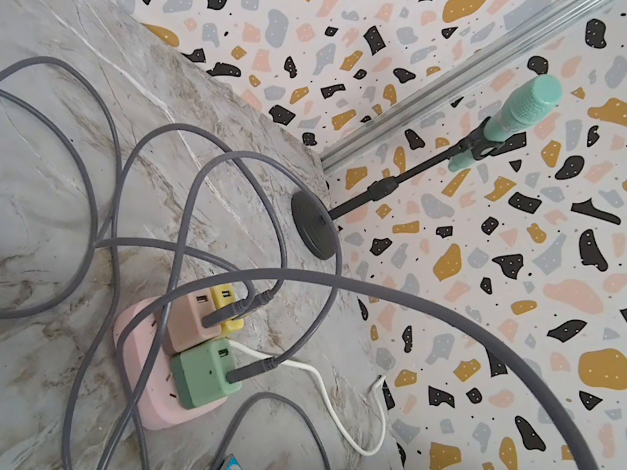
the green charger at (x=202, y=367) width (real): 1.9 inches
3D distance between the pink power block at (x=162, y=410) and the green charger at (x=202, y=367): 1.7 inches
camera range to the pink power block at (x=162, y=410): 13.2 inches
